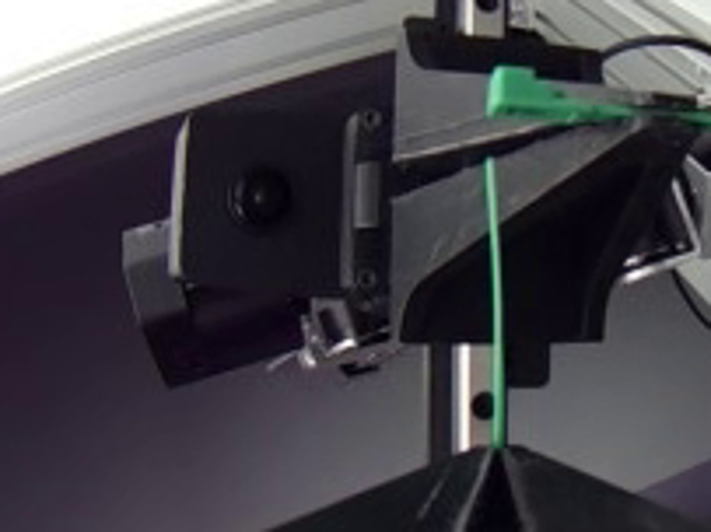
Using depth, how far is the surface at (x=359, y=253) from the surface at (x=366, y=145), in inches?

1 inch

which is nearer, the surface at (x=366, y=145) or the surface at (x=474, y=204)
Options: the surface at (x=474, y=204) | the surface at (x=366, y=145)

the surface at (x=474, y=204)

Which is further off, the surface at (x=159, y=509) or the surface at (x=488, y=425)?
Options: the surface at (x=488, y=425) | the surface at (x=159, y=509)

the surface at (x=159, y=509)

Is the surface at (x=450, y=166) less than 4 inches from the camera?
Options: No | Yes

No

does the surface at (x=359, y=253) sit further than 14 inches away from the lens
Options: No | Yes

No

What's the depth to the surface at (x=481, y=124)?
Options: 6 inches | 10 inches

6 inches

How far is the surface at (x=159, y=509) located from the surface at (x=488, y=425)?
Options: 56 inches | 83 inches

56 inches

